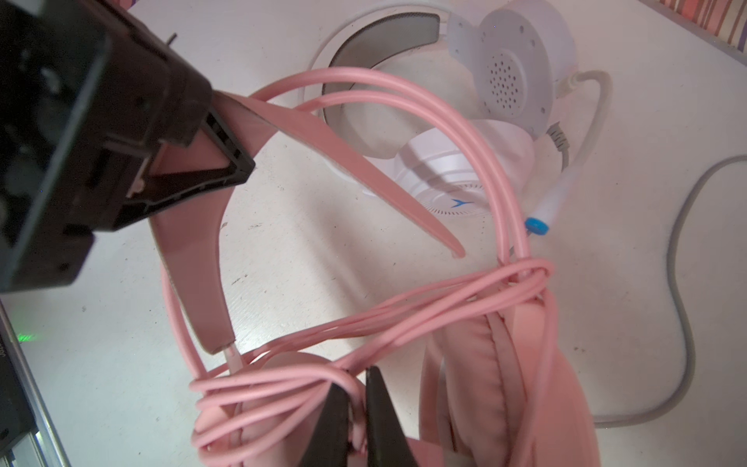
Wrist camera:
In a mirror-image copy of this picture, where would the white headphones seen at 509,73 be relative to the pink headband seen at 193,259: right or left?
Left
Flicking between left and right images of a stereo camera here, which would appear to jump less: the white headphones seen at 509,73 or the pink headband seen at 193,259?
The white headphones
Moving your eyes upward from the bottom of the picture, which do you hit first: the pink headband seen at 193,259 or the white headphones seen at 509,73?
The pink headband
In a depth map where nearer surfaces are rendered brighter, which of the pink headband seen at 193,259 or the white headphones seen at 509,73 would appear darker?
The white headphones
